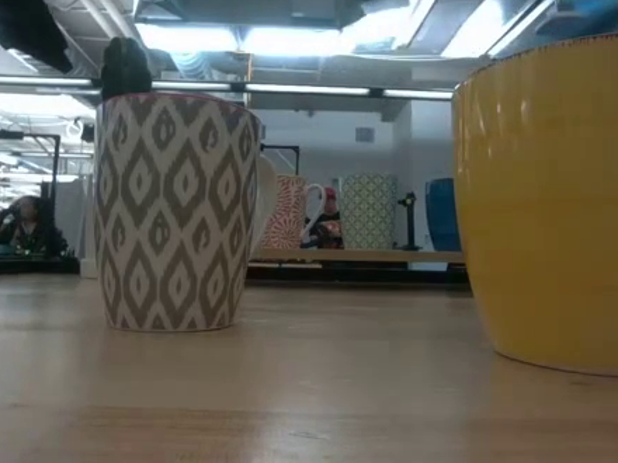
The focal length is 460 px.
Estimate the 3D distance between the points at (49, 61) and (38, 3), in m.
0.067
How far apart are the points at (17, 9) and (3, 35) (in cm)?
7.3
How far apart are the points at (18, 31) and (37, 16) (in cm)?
7.0
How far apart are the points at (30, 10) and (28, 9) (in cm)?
0.2
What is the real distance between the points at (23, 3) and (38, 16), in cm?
1.5
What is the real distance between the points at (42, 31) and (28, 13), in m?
0.018
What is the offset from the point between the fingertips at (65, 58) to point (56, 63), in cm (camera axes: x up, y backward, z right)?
0.0, -1.8, -1.7
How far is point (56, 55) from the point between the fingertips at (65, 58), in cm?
2.7
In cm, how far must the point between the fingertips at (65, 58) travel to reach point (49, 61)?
2.8
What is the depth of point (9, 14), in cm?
40.1
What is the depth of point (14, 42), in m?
0.464
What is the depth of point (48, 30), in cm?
41.8
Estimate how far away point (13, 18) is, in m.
0.404
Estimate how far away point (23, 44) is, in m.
0.463
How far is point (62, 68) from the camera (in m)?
0.469
